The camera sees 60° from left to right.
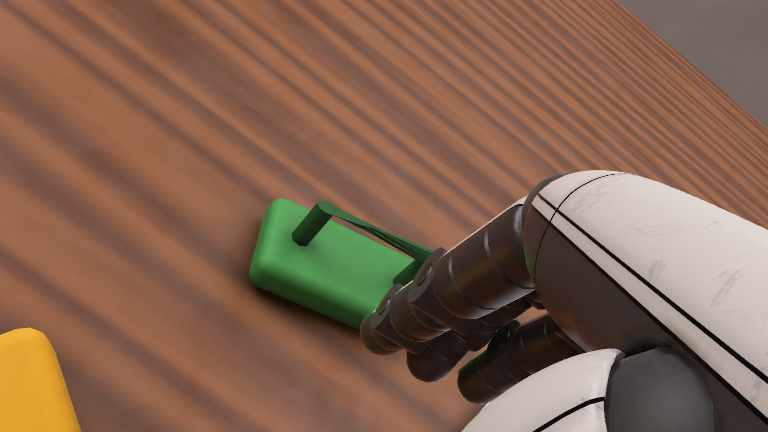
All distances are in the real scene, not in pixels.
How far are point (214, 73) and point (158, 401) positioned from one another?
0.25 m

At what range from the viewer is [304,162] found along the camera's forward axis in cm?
47.0

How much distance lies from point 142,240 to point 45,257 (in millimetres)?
50

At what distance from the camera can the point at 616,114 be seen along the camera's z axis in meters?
0.88

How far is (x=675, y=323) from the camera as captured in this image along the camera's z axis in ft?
0.33

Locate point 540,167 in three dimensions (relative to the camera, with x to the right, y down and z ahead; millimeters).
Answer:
(156, -48, 667)

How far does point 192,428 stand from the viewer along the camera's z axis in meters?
0.31

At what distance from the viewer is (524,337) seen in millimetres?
260

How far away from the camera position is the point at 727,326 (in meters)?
0.09

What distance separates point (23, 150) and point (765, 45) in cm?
414.4

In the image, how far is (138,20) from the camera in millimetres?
460

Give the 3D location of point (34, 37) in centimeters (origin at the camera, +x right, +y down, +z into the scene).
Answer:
(-20.8, -10.6, 39.9)

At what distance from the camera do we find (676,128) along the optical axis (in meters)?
0.99

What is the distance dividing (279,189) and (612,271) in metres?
0.34

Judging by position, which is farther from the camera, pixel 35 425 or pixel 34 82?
pixel 34 82

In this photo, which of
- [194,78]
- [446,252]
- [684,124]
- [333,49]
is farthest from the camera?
[684,124]

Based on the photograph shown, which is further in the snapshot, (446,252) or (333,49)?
(333,49)

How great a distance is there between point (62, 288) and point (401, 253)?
8.84 inches

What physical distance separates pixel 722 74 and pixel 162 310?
4.14m

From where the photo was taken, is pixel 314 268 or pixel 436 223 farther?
pixel 436 223

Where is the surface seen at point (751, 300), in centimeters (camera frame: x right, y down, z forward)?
(5.1, 1.2, 9.4)

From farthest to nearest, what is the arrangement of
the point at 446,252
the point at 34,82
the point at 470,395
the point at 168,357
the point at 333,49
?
1. the point at 333,49
2. the point at 34,82
3. the point at 168,357
4. the point at 470,395
5. the point at 446,252

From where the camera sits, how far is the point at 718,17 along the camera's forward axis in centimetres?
366.8
